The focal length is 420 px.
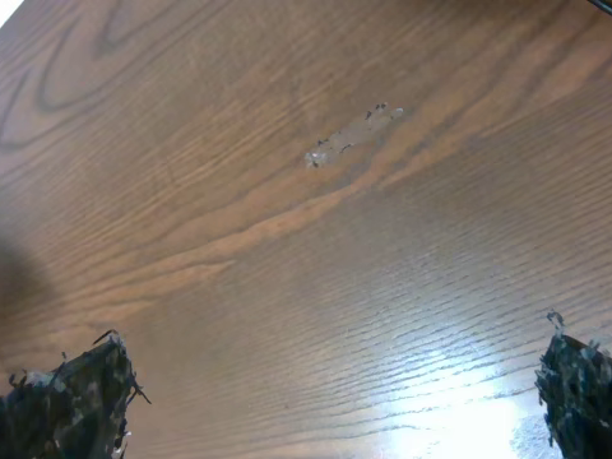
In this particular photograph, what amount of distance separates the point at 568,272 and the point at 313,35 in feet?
0.795

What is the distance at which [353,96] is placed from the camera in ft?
0.984

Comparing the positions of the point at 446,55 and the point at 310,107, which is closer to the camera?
the point at 446,55

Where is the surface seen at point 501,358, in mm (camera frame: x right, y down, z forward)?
(132, 87, 272)

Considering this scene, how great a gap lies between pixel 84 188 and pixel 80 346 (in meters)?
0.172

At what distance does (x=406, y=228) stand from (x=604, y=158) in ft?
0.419

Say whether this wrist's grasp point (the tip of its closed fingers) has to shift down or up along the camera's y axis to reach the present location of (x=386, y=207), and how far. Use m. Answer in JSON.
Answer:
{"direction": "up", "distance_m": 0.051}

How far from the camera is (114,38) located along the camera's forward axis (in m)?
0.398

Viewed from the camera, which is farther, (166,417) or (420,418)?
(166,417)

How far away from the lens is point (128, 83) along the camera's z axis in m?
0.395

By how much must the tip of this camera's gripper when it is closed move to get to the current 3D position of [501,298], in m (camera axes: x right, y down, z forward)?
(0.126, 0.012, 0.174)

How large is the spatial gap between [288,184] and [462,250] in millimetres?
140

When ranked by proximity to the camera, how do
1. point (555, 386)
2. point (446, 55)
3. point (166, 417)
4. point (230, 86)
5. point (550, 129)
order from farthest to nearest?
point (166, 417)
point (230, 86)
point (446, 55)
point (550, 129)
point (555, 386)

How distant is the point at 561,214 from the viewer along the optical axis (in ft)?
0.815

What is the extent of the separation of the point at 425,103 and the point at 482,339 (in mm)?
166

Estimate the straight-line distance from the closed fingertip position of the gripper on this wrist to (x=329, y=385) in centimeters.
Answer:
25.4

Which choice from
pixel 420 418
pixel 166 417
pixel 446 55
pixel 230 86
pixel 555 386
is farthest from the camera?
pixel 166 417

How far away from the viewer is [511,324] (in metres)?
0.267

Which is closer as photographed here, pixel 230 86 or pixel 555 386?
pixel 555 386

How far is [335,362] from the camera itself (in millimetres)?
327

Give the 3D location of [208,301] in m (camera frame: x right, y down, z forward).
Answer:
(-0.087, 0.065, 0.376)

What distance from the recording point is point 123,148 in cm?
40.6

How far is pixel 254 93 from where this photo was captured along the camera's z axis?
33.6 cm

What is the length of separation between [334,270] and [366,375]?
8.4 cm

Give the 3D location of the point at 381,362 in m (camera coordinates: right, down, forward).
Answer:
(0.058, 0.101, 0.310)

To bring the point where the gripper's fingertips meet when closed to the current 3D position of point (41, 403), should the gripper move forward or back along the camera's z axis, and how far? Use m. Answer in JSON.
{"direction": "back", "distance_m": 0.022}

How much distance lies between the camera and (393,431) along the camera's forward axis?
312 mm
